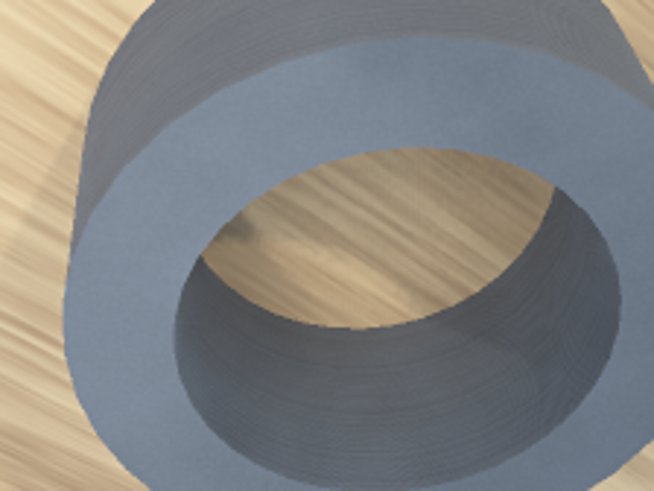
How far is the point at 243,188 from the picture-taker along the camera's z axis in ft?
0.631

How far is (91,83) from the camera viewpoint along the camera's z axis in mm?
234

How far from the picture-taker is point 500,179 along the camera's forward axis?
0.254m

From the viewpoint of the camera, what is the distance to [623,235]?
204mm

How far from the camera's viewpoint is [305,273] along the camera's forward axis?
0.865 feet

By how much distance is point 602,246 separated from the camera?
219mm
